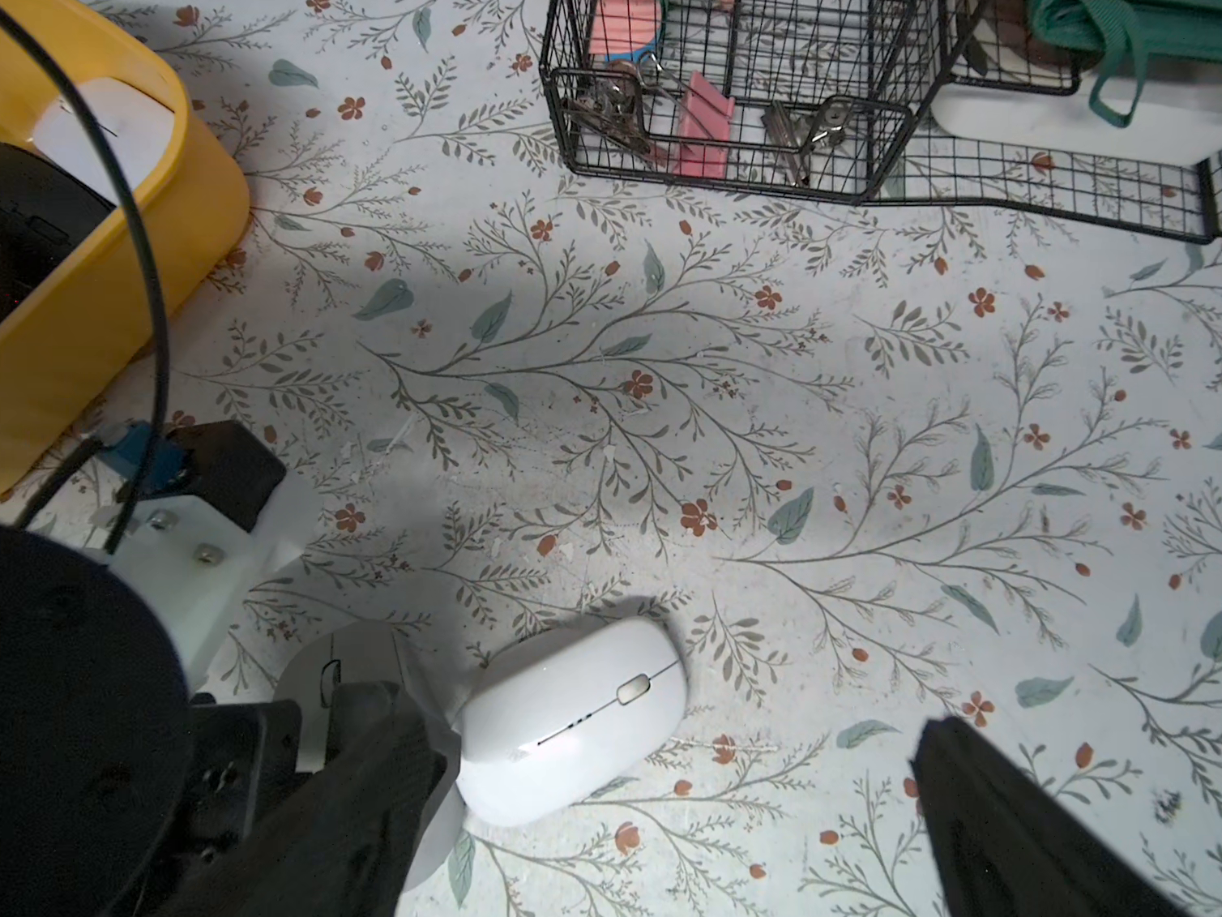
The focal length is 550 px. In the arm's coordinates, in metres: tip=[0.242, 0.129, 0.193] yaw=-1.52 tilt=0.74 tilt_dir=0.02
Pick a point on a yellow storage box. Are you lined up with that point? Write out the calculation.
Yellow storage box: at (91, 311)
Spot straight below the gripper: (672, 654)
Gap right in the picture ≈ -0.281 m
Gap up in the picture ≈ 0.145 m
Picture right, in the arm's axes = (cos(yaw), sin(yaw)) = (cos(-1.52), sin(-1.52)) = (0.051, -0.999)
Picture up, in the arm's axes = (-sin(yaw), cos(yaw)) = (0.999, 0.051)
Move = gap right × picture right + gap up × picture up = -0.281 × (0.051, -0.999) + 0.145 × (0.999, 0.051) = (0.131, 0.288) m
Goal = tip + move = (0.242, 0.129) + (0.131, 0.288) = (0.373, 0.417) m
Distance to move = √(0.131² + 0.288²) = 0.316 m
Lined up (within 0.02 m)? 0.316 ≥ 0.02, so no
